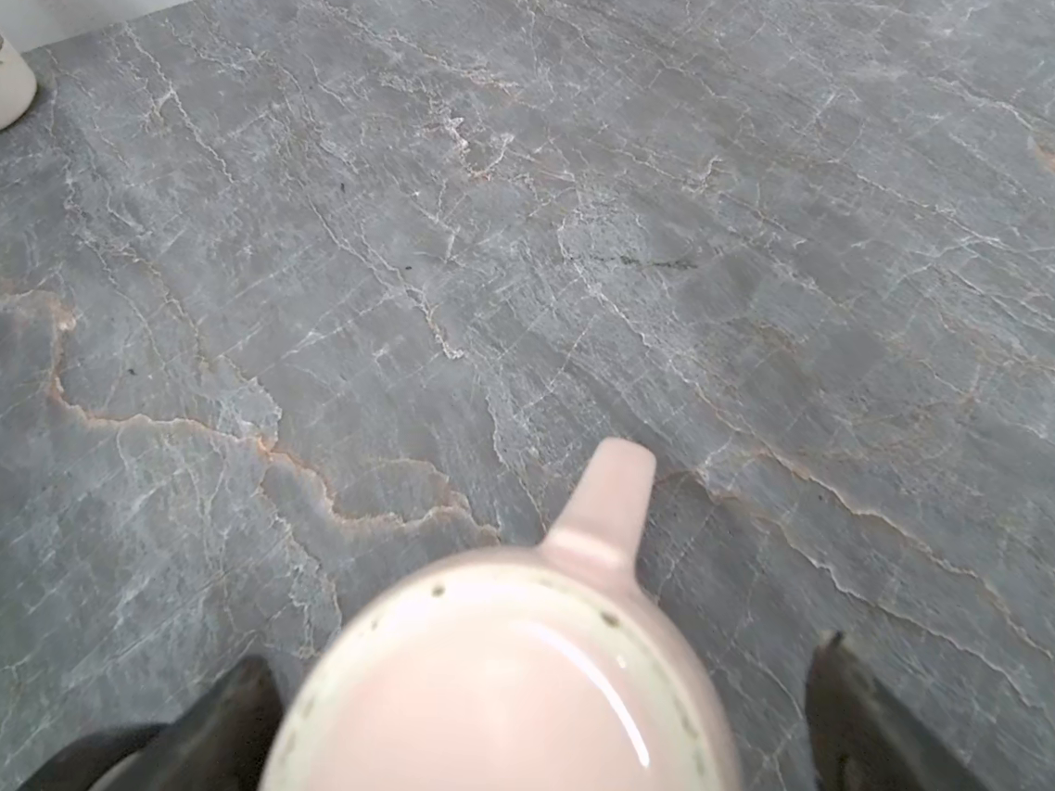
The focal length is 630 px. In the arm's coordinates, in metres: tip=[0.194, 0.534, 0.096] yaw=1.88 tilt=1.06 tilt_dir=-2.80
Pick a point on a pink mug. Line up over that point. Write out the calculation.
Pink mug: at (493, 761)
Where the gripper would land: (532, 692)
Gap right in the picture ≈ -0.003 m
Gap up in the picture ≈ -0.009 m
Picture right, in the arm's axes = (cos(yaw), sin(yaw)) = (cos(1.88), sin(1.88)) = (-0.304, 0.953)
Picture up, in the arm's axes = (-sin(yaw), cos(yaw)) = (-0.953, -0.304)
Move = gap right × picture right + gap up × picture up = -0.003 × (-0.304, 0.953) + (-0.009) × (-0.953, -0.304) = (0.009, 0.000) m
Target = tip + move = (0.194, 0.534) + (0.009, 0.000) = (0.203, 0.534) m
Distance to move = √(0.009² + 0.000²) = 0.009 m
Lined up before moving (within 0.02 m)? 0.009 < 0.02, so yes
